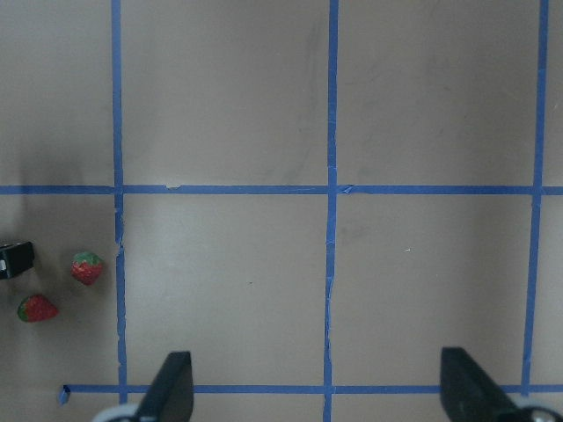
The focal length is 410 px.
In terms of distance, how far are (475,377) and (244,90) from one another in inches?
15.55

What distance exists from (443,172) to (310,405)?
31.4 centimetres

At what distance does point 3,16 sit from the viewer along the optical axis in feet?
1.47

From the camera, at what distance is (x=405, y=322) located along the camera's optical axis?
47.7 cm

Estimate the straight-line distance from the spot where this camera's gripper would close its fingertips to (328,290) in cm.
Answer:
31.8

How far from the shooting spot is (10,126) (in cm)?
45.8

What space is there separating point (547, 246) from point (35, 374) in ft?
2.02

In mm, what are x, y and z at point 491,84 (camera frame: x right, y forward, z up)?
(234, 456, 143)

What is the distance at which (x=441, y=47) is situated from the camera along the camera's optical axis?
453 millimetres

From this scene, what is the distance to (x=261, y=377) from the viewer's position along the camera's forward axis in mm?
481

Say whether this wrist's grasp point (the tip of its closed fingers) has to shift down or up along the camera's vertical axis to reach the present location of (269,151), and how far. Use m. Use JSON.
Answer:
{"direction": "up", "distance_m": 0.127}

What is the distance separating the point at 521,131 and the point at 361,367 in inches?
12.87

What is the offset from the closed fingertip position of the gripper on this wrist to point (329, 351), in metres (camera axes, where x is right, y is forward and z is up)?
(0.043, 0.319, -0.105)

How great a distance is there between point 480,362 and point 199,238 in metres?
0.36

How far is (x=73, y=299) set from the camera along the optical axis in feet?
1.55

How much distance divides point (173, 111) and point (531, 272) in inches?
17.73

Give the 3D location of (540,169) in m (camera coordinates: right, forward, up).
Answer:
(0.294, 0.464, 0.049)

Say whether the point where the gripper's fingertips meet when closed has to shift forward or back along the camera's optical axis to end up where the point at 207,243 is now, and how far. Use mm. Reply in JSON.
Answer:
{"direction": "forward", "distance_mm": 309}

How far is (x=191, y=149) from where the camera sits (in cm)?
46.1

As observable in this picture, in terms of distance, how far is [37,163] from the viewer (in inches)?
18.14

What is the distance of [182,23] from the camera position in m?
0.45

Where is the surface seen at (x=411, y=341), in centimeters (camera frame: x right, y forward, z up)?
(15.1, 47.8, -15.1)

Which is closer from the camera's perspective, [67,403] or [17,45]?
[17,45]
